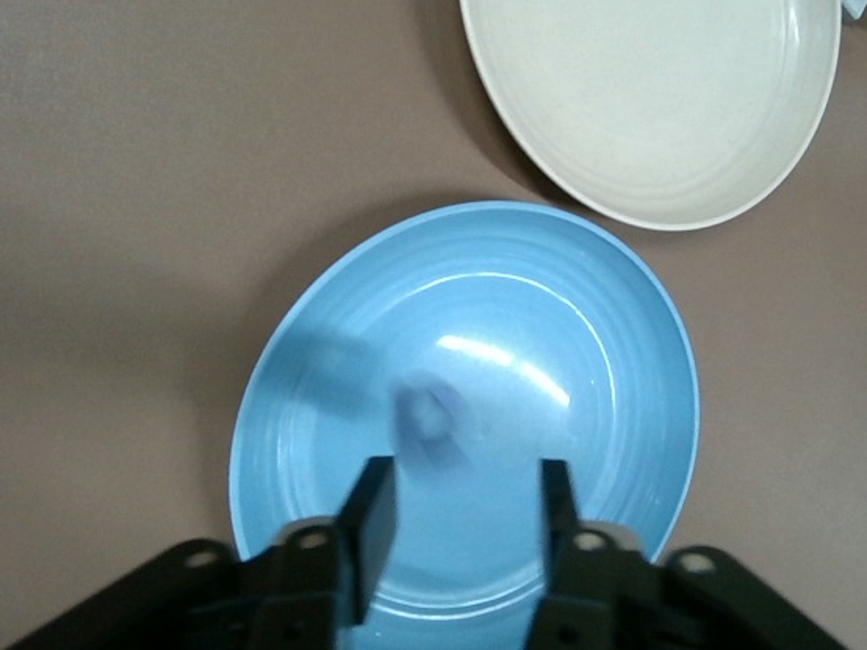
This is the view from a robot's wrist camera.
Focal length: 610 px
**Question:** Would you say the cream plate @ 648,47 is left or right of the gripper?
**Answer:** right

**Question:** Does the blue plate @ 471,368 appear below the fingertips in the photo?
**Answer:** no

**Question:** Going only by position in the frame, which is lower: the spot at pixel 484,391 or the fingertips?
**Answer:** the fingertips

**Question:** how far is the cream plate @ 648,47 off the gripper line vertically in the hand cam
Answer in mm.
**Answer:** up by 159

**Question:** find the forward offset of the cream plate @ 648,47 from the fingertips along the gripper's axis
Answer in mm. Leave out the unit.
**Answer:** 129

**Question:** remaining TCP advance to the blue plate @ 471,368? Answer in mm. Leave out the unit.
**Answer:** 95

